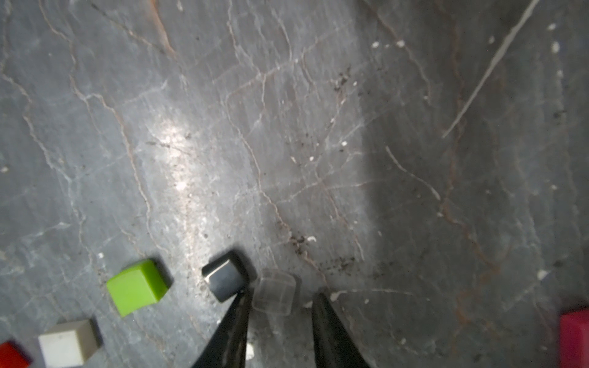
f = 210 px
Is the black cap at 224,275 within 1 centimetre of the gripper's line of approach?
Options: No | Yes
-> No
